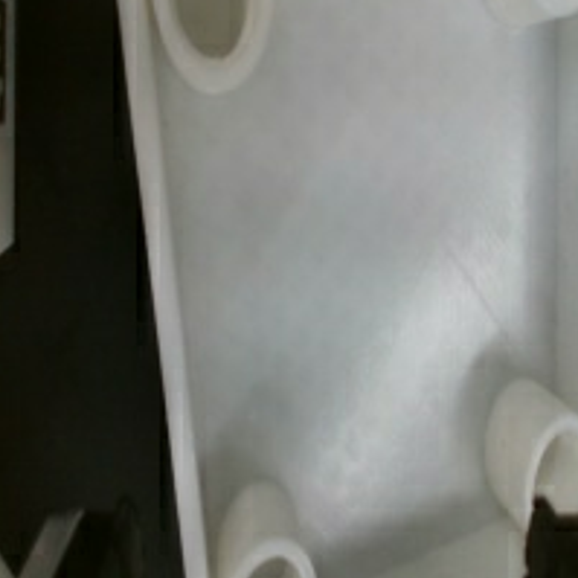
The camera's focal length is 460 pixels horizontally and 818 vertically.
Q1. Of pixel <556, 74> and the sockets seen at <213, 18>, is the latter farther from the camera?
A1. No.

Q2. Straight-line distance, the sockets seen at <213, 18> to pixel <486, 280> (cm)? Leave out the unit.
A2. 12

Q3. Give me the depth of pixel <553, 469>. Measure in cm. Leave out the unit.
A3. 20

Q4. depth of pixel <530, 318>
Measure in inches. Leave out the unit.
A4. 8

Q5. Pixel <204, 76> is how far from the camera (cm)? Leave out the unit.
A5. 14

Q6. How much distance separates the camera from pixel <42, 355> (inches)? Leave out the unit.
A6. 6

